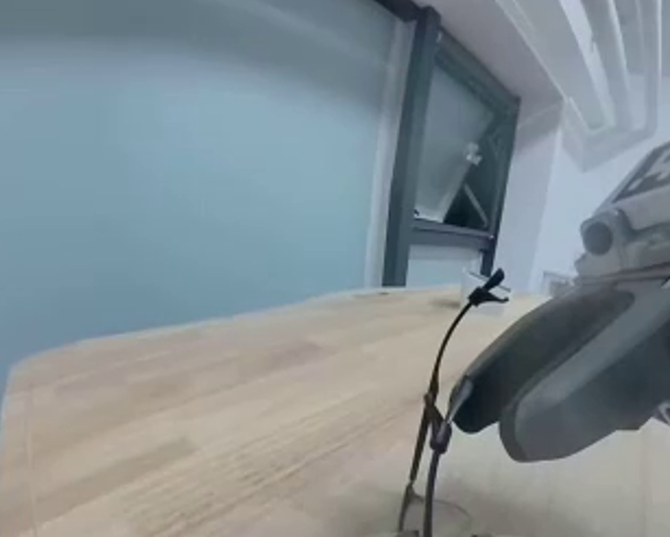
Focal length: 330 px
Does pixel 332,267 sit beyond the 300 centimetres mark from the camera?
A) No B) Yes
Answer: A
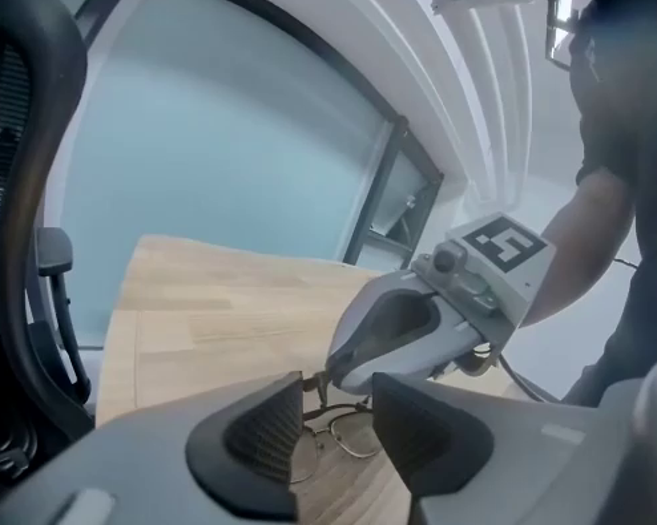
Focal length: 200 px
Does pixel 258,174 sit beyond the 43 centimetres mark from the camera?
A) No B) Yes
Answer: B
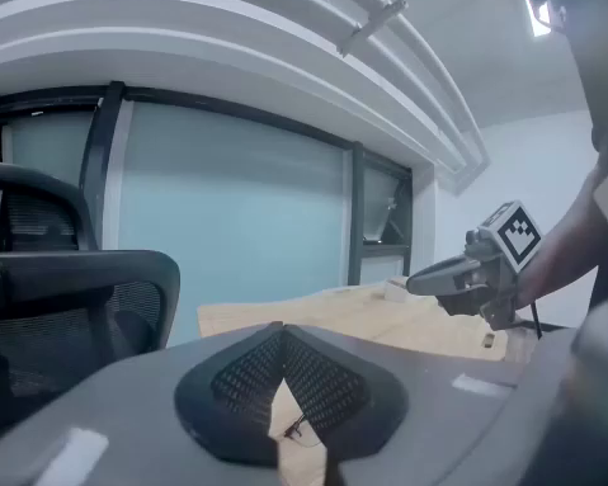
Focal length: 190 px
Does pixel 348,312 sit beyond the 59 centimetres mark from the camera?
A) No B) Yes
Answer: B
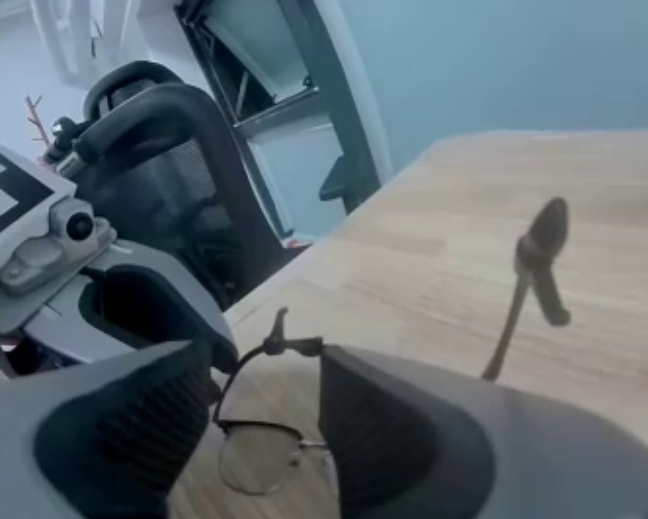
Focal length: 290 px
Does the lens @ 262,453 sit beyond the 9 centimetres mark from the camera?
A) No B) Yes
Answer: B
